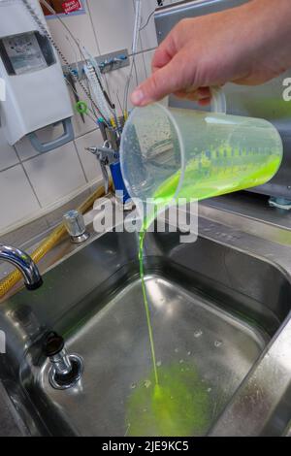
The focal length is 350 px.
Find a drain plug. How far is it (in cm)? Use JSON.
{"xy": [61, 363], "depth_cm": 52.0}
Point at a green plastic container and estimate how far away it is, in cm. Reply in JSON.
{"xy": [195, 152], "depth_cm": 37.9}
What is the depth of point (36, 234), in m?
0.61
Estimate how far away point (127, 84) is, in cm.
69.7
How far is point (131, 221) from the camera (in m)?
0.61
